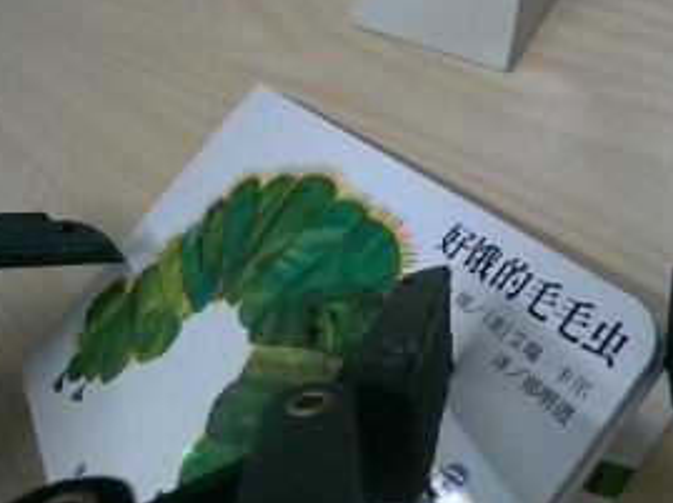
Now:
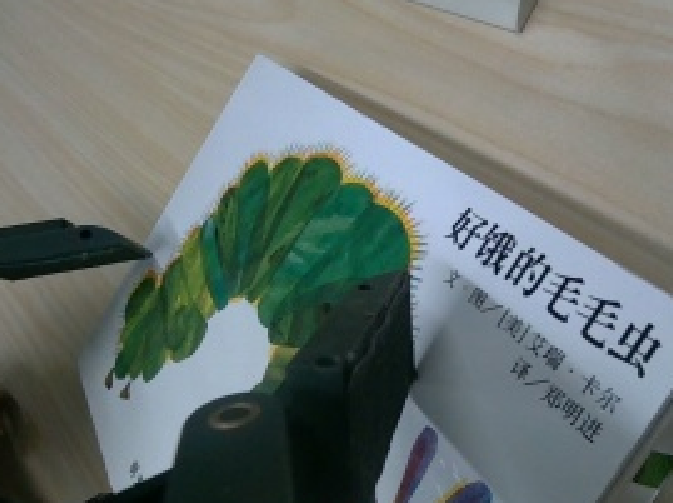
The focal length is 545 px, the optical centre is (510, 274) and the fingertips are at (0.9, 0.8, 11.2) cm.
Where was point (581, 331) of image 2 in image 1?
[558, 328]
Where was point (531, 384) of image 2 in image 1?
[511, 374]
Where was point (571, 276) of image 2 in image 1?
[550, 282]
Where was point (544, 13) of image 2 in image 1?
[530, 58]
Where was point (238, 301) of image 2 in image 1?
[218, 304]
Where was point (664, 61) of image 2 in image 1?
[634, 99]
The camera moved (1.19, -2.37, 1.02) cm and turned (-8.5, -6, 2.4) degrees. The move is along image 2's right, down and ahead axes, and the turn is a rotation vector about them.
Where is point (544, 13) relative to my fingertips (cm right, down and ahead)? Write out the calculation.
Match in image 1: (530, 58)
Lens distortion: small
Corrected for the turn = (530, 58) rotated by (8.5, 6, -2.4) degrees = (580, -47)
Parallax in y = -47 - 13 = -60 px
Pixels from centre = -47 - 274 = -321 px
Depth = (focal length * move down - pixels from centre * move ahead) / parallax = (545 * (-2.37) - (-321) * 1.02) / (-60) = (-1291.65 - (-327.42)) / (-60) = -964.23 / (-60) = 16.1 cm
Right of the camera = (x - centre x) * depth / focal length = (544 - 510) * 16.1 / 545 = 1.0 cm
Down from the camera = (y - centre y) * depth / focal length = (13 - 274) * 16.1 / 545 = -7.7 cm
Offset = (right, down, depth) - fingertips = (1.0, -7.7, 16.1) - (0.9, 0.8, 11.2) = (0.1, -8.5, 4.9) cm
Between the fingers? no
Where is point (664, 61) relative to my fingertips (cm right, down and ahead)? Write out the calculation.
Match in image 1: (634, 99)
Lens distortion: small
Corrected for the turn = (634, 99) rotated by (8.5, 6, -2.4) degrees = (696, -10)
Parallax in y = -10 - 61 = -71 px
Pixels from centre = -10 - 274 = -284 px
Depth = (focal length * move down - pixels from centre * move ahead) / parallax = (545 * (-2.37) - (-284) * 1.02) / (-71) = (-1291.65 - (-289.68)) / (-71) = -1001.97 / (-71) = 14.1 cm
Right of the camera = (x - centre x) * depth / focal length = (664 - 510) * 14.1 / 545 = 4.0 cm
Down from the camera = (y - centre y) * depth / focal length = (61 - 274) * 14.1 / 545 = -5.5 cm
Offset = (right, down, depth) - fingertips = (4.0, -5.5, 14.1) - (0.9, 0.8, 11.2) = (3.1, -6.3, 2.9) cm
Between the fingers? no
